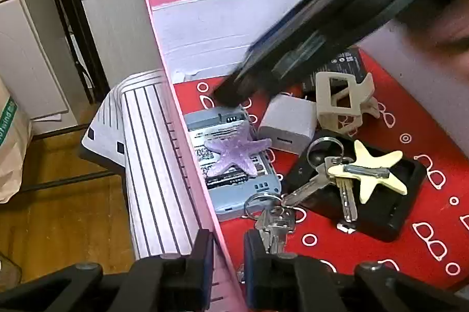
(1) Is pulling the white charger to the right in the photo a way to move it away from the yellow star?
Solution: no
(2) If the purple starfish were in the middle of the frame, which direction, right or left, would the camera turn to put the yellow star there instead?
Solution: right
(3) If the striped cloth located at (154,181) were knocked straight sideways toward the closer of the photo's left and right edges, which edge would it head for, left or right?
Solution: left
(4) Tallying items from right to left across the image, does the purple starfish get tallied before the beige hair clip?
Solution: no
